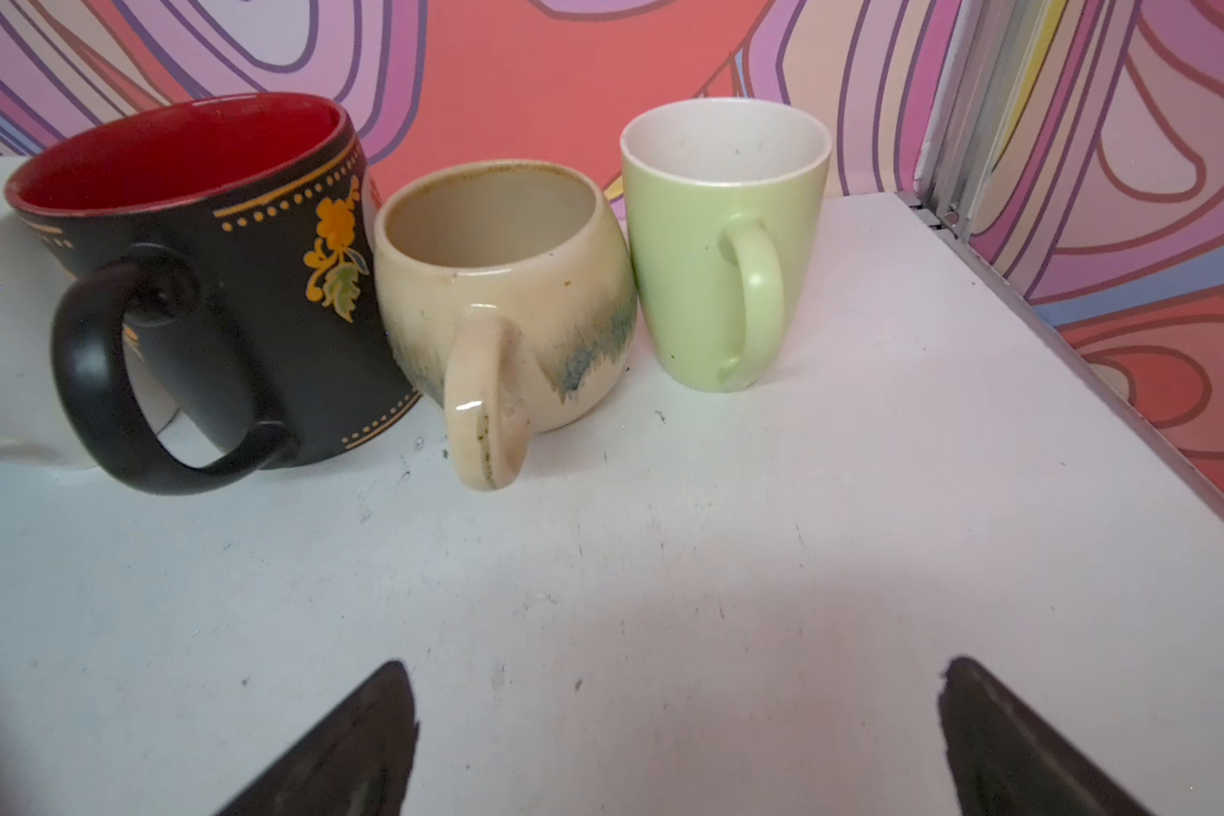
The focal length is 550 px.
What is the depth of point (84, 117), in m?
0.339
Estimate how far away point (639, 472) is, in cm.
22.9
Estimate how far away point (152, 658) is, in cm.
18.2
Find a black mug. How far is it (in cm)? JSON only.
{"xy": [237, 286], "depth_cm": 18.2}
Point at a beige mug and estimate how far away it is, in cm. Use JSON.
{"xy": [509, 286], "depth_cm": 18.0}
